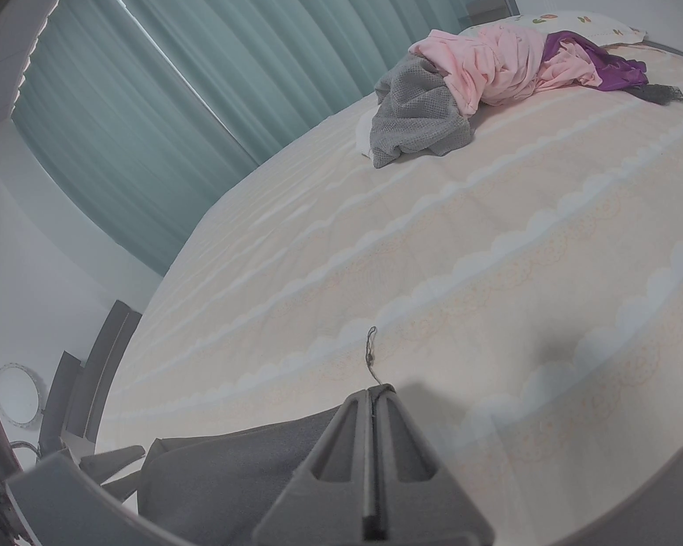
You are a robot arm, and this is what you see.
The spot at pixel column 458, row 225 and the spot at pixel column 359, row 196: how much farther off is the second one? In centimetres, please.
11 cm
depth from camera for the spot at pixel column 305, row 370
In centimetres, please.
15 cm
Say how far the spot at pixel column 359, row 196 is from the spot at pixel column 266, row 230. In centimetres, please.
18 cm
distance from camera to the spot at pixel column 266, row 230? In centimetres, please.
36 cm
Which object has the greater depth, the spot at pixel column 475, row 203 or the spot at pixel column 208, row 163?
The spot at pixel column 208, row 163
